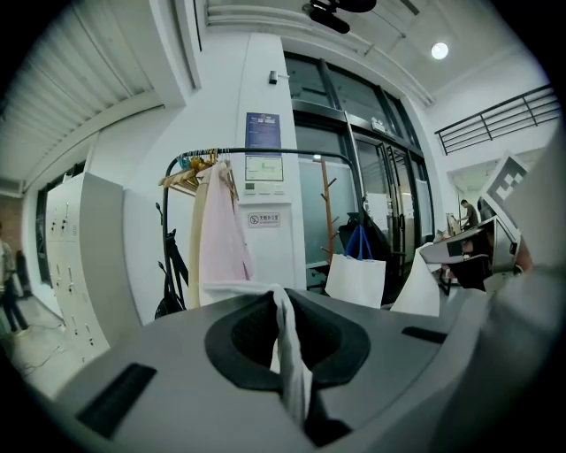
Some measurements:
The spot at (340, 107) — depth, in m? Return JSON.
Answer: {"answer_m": 1.571}
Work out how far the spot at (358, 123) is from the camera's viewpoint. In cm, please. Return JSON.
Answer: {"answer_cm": 162.9}
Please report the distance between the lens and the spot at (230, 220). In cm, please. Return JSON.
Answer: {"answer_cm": 47.8}
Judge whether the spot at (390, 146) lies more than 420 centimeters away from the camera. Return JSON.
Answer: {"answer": false}
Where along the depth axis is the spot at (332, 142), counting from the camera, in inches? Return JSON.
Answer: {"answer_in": 67.6}
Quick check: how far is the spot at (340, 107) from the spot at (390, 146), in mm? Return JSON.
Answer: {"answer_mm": 1129}
